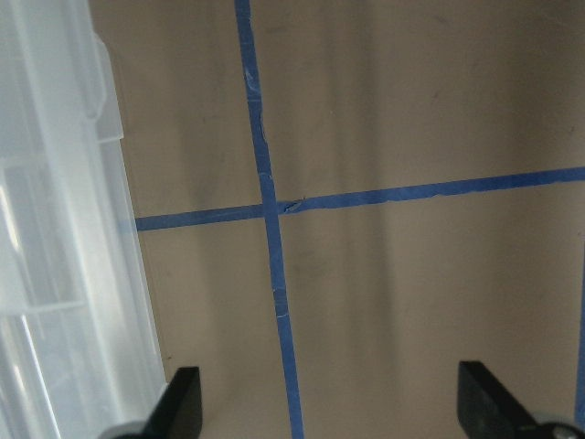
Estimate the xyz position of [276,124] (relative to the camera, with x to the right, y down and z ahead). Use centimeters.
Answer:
(-1.2, -6.5, 29.4)

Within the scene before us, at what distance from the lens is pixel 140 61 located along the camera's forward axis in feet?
0.923

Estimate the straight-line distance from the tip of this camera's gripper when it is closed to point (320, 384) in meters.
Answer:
0.198

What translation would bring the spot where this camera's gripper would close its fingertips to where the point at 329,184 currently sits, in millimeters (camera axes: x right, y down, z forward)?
(13, -83, 144)

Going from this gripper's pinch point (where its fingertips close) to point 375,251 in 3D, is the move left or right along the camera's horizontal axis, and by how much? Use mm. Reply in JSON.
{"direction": "right", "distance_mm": 48}

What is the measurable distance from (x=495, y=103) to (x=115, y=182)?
26.9 cm

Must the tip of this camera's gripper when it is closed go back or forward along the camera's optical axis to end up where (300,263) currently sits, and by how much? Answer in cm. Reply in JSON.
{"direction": "forward", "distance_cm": 15.8}

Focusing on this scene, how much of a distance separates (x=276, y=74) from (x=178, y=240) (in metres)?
0.136

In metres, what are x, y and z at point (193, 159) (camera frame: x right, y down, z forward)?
(-0.071, -0.042, 0.298)

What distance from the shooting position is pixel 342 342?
335 millimetres

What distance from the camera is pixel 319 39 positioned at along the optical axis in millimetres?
281

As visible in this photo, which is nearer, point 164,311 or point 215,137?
point 215,137

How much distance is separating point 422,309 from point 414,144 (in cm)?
12.7

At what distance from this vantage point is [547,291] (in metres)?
0.328

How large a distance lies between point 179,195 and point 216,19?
0.120 metres

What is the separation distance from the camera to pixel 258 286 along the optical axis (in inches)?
12.65

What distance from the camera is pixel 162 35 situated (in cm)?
27.8

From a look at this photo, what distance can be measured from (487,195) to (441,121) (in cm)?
6.5

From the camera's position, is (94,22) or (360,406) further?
(360,406)

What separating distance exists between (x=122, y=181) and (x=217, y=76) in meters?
0.098

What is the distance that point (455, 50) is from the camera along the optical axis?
0.285 metres

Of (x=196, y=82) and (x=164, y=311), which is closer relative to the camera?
(x=196, y=82)

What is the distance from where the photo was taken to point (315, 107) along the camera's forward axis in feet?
0.956

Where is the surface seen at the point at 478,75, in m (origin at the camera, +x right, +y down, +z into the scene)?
(0.125, -0.098, 0.289)

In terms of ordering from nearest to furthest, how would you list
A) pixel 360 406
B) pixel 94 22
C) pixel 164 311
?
pixel 94 22 → pixel 164 311 → pixel 360 406

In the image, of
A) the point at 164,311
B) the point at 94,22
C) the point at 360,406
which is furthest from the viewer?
the point at 360,406

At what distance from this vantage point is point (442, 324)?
33.3 centimetres
